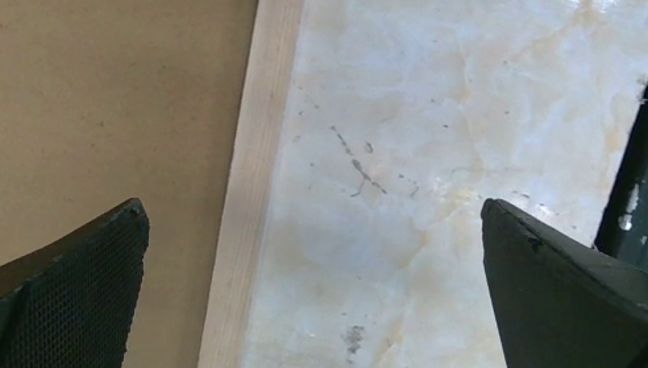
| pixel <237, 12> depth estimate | 20.4 centimeters. |
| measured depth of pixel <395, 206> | 21.7 centimeters. |
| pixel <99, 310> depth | 11.5 centimeters. |
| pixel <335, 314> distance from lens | 22.4 centimeters. |
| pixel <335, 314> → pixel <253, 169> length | 6.4 centimeters. |
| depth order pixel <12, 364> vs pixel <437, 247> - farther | Pixel <437, 247>. |
